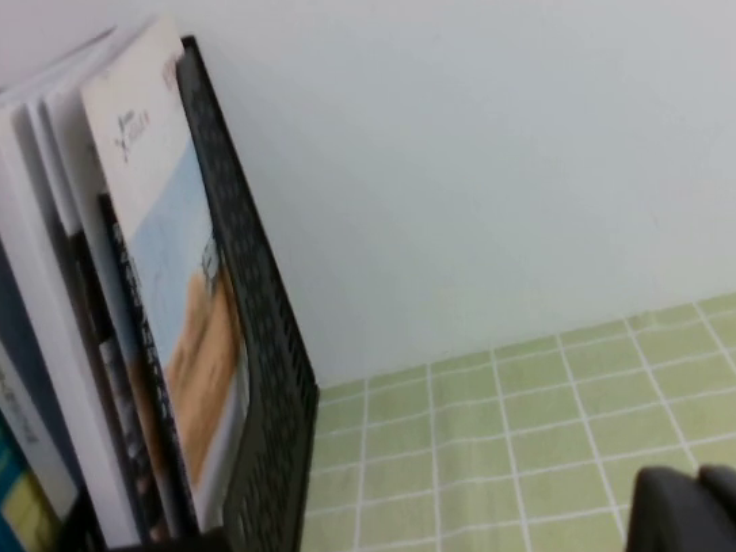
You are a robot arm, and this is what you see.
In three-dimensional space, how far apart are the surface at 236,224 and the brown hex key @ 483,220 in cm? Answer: This image doesn't seem to have a brown hex key in it.
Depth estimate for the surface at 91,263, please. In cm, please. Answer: 33.6 cm
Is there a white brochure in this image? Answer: Yes
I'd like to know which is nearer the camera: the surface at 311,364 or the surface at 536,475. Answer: The surface at 536,475
